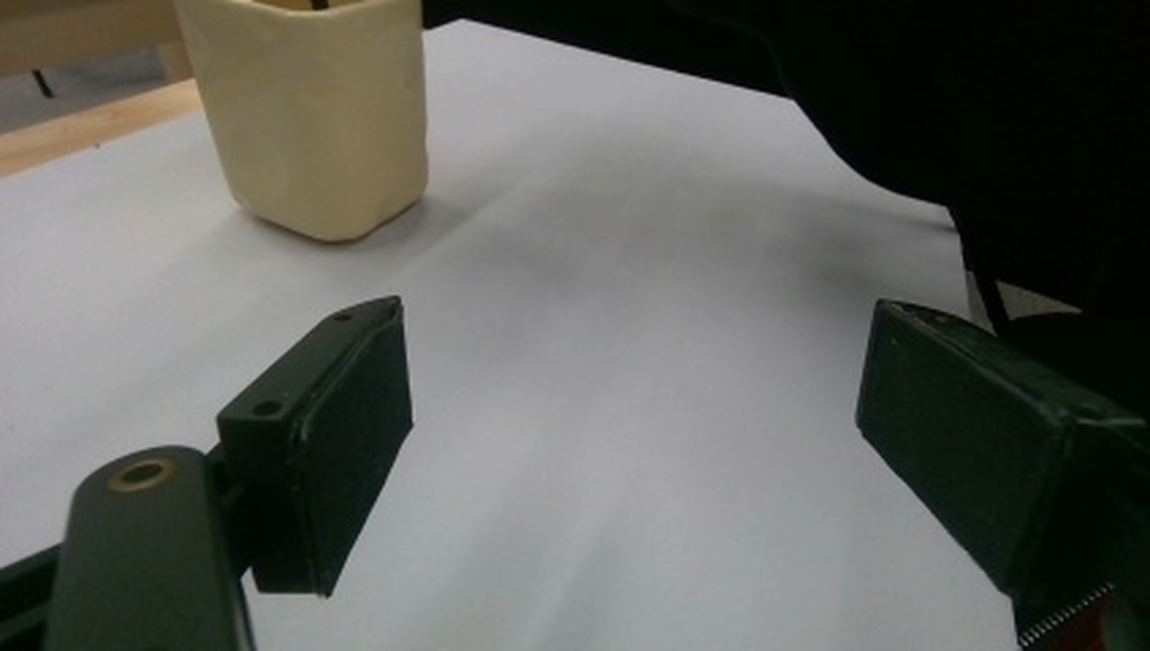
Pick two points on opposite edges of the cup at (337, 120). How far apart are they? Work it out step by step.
Real size: about 9.7 cm
Edge pixels: (210, 120), (424, 120)
Apparent size = 424 - 210 = 214 px
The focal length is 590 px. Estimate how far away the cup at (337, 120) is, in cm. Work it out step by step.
Depth = focal length * real size / apparent size = 590 * 9.7 / 214 = 26.7 cm
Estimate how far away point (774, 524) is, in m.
0.20
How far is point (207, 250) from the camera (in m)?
0.29
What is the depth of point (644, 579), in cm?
18.6
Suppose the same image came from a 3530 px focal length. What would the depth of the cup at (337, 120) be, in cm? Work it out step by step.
Depth = focal length * real size / apparent size = 3530 * 9.7 / 214 = 160.0 cm
